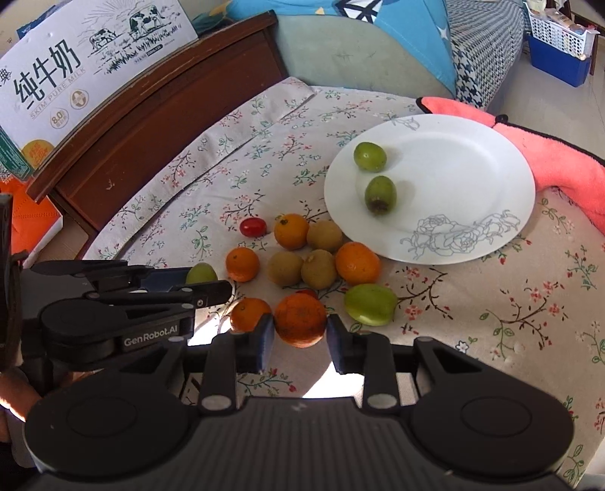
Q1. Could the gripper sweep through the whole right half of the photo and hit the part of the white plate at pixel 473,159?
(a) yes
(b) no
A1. (a)

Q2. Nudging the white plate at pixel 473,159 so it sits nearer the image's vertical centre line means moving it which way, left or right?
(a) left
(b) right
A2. (a)

